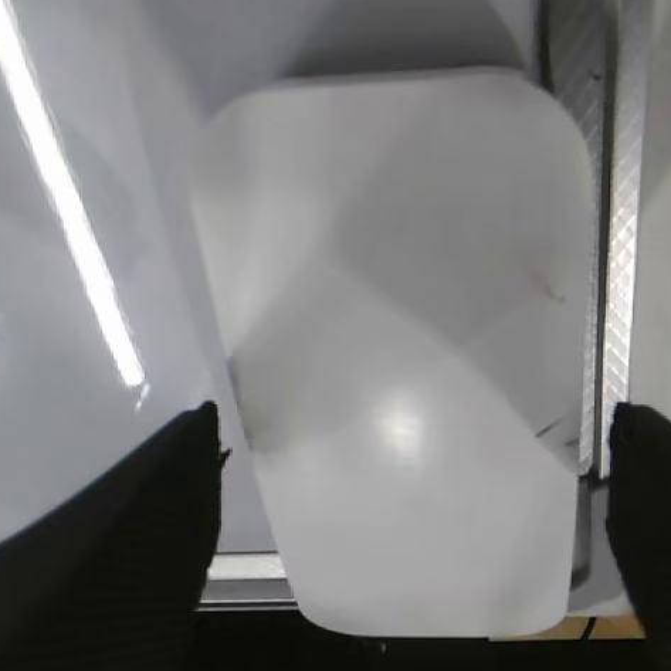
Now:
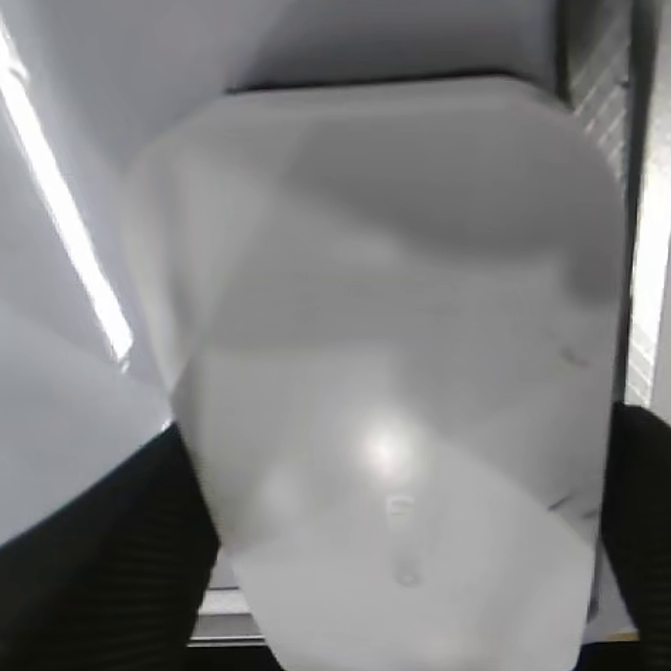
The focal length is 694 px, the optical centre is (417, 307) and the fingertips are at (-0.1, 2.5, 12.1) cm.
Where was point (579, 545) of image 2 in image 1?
[562, 471]
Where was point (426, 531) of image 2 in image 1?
[430, 454]
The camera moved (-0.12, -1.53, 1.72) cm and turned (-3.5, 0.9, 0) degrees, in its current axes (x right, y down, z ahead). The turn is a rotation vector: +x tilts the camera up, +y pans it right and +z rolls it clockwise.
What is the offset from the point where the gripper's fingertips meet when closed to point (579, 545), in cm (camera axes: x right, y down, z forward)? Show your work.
Same point in image 1: (562, 471)
Lens distortion: small
Without the rotation = (562, 471) rotated by (3.5, -0.9, 0) degrees = (549, 426)
Shift in y = 426 − 545 = -119 px
Pixels from centre = 426 − 307 = 119 px
Depth = (focal length × move down − pixels from centre × move ahead) / shift = (694 × (-1.53) − 119 × 1.72) / (-119) = (-1061.82 − 204.68) / (-119) = -1266.5 / (-119) = 10.6 cm
Right of the camera = (x − centre x) × depth / focal length = (579 − 417) × 10.6 / 694 = 2.5 cm
Down from the camera = (y − centre y) × depth / focal length = (545 − 307) × 10.6 / 694 = 3.6 cm
From the fingertips = (right, down, depth) − fingertips = (2.5, 3.6, 10.6) − (-0.1, 2.5, 12.1) = (2.6, 1.1, -1.5) cm
Between the fingers? maybe
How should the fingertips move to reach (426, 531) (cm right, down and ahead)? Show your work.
Same point in image 1: (430, 454)
Lens distortion: small
Without the rotation = (430, 454) rotated by (3.5, -0.9, 0) degrees = (419, 410)
Shift in y = 410 − 531 = -121 px
Pixels from centre = 410 − 307 = 103 px
Depth = (focal length × move down − pixels from centre × move ahead) / shift = (694 × (-1.53) − 103 × 1.72) / (-121) = (-1061.82 − 177.16) / (-121) = -1238.98 / (-121) = 10.2 cm
Right of the camera = (x − centre x) × depth / focal length = (426 − 417) × 10.2 / 694 = 0.1 cm
Down from the camera = (y − centre y) × depth / focal length = (531 − 307) × 10.2 / 694 = 3.3 cm
From the fingertips = (right, down, depth) − fingertips = (0.1, 3.3, 10.2) − (-0.1, 2.5, 12.1) = (0.2, 0.8, -1.9) cm
Between the fingers? yes
